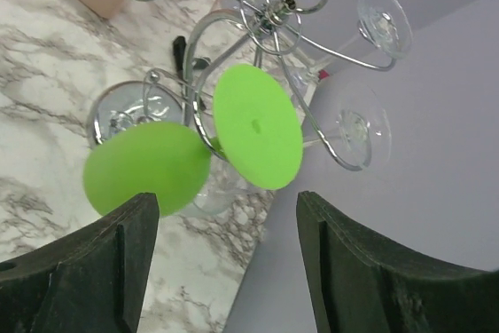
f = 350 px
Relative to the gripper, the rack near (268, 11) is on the right.
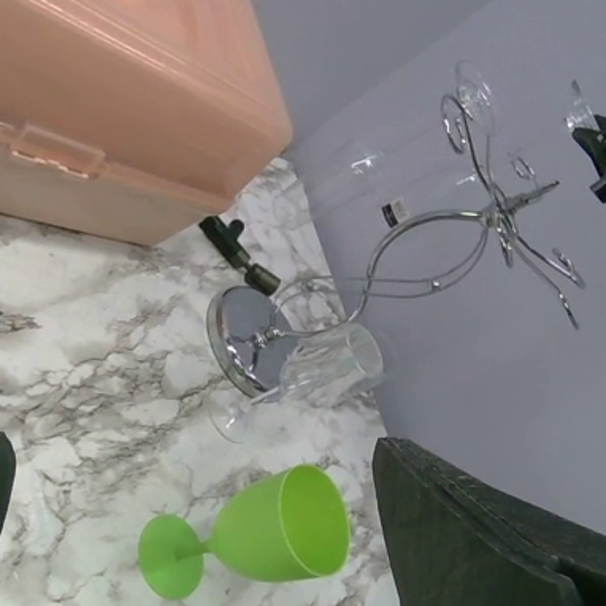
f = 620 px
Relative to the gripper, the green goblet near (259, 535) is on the right.
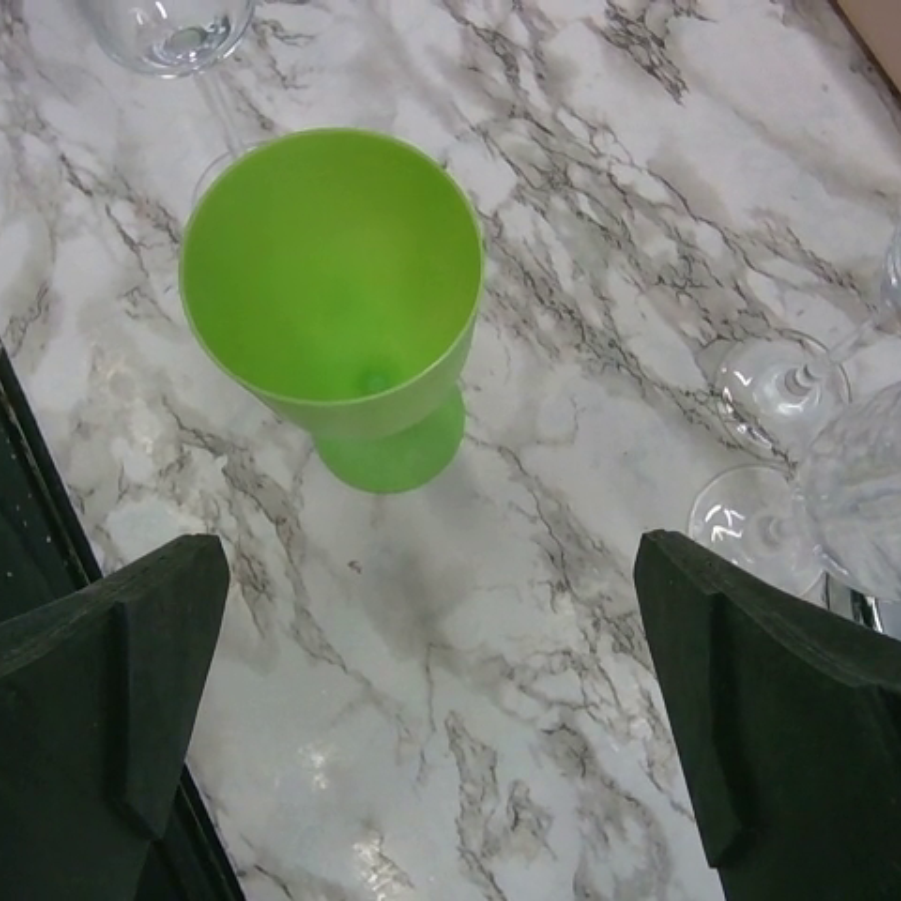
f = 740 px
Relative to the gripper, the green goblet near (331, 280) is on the left.
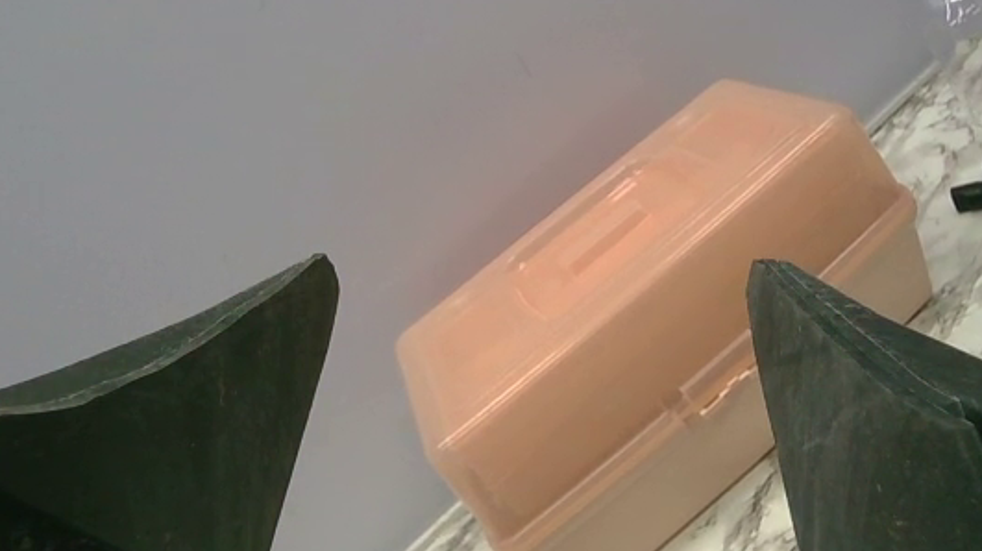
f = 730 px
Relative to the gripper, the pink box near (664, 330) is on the right.
